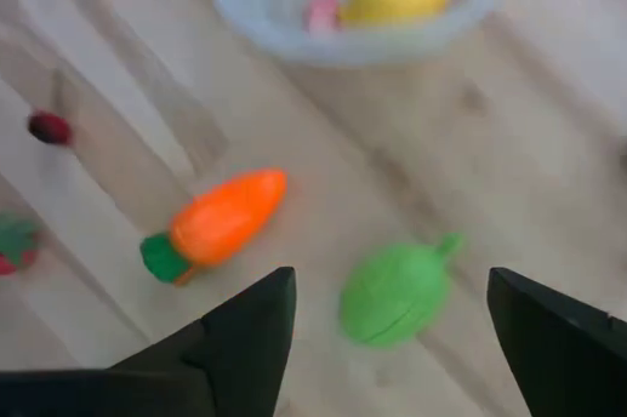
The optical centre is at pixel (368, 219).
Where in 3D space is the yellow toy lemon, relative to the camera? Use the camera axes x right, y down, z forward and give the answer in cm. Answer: [0.7, -10.3, 20.2]
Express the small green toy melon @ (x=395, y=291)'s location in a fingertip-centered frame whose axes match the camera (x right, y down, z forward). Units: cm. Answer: [0.5, 2.0, 9.6]
